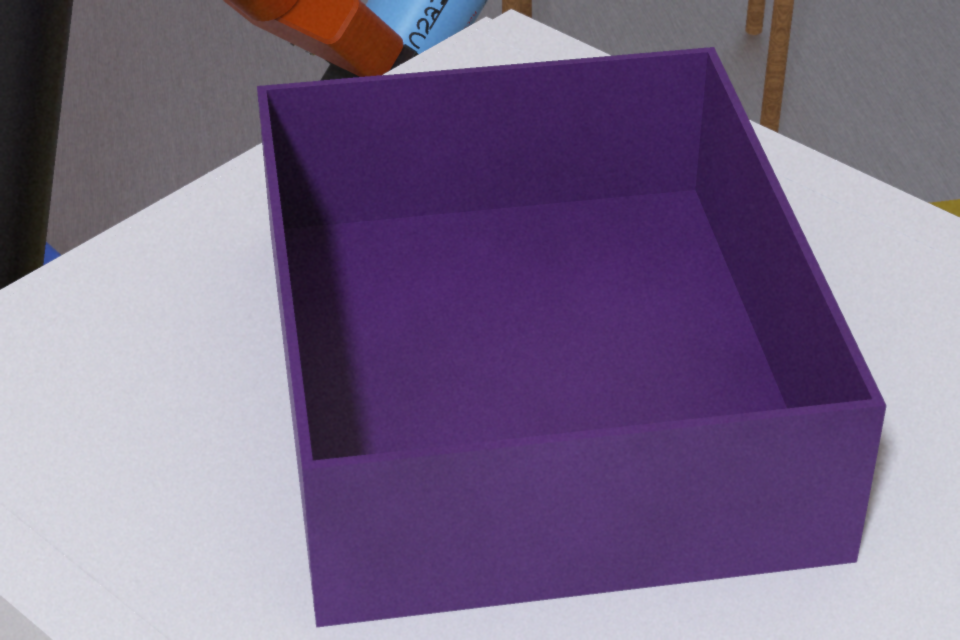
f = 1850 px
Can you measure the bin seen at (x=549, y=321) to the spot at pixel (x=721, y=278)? 5.3 cm
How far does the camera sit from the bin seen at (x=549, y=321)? 50.8 cm
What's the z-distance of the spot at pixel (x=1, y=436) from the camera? 47.8 cm
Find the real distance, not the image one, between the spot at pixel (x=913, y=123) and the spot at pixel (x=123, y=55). 125.7 cm
